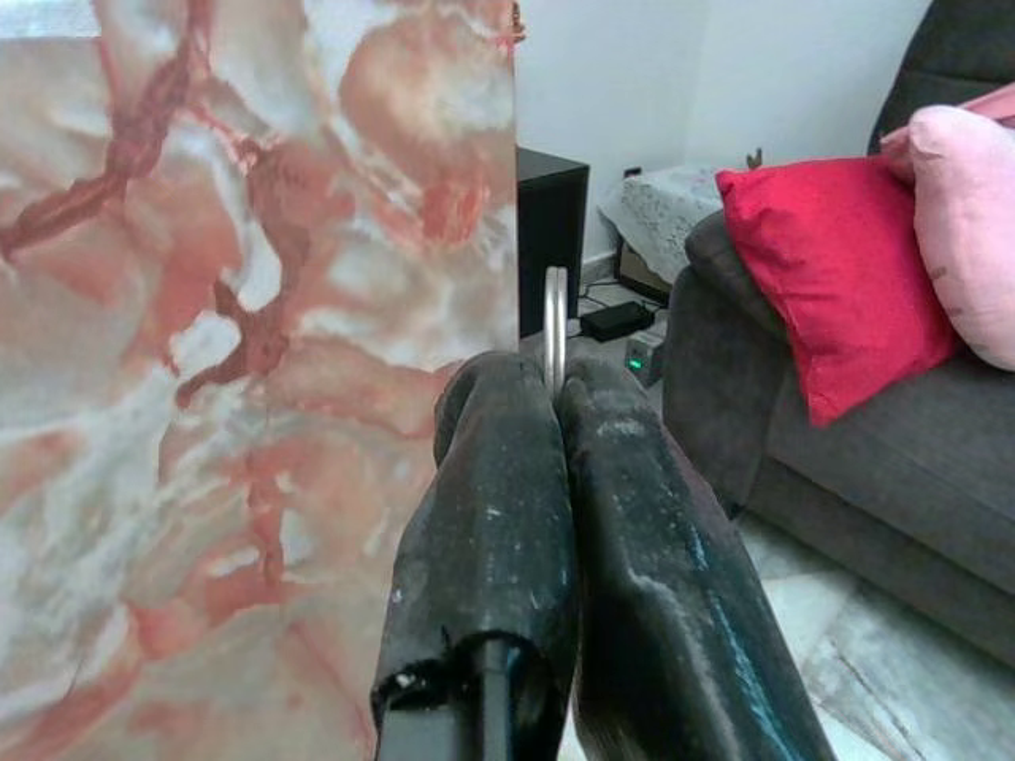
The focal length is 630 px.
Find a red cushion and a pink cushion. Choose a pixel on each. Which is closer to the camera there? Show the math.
Red cushion: pixel (800, 262), depth ≈ 74.5 cm
Pink cushion: pixel (976, 221), depth ≈ 65.4 cm
Compare the depths: 65.4 < 74.5
Closer: pink cushion
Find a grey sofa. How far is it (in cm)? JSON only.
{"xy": [857, 462], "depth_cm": 77.2}
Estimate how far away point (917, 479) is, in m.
0.73
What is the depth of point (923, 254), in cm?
71.5
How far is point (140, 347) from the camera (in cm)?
24.1
